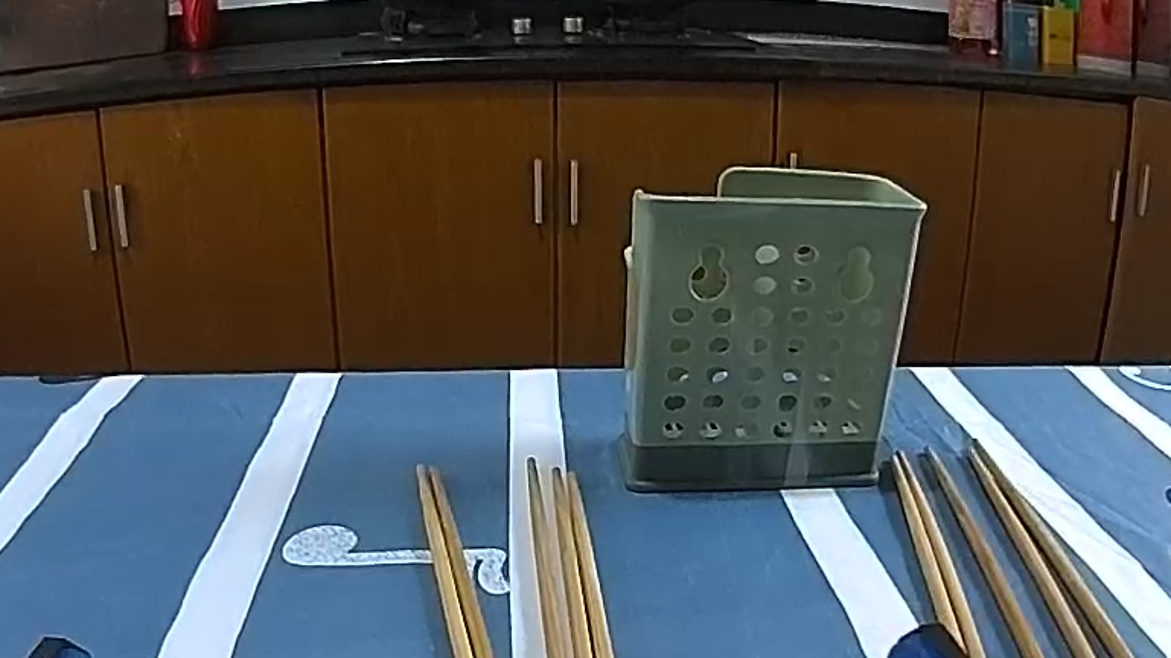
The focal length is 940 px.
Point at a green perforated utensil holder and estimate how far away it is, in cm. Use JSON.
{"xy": [771, 293], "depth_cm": 41.0}
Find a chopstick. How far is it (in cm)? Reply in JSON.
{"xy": [1092, 608], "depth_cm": 33.0}
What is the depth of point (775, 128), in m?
1.539
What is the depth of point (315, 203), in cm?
153.8
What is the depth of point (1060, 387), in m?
0.561
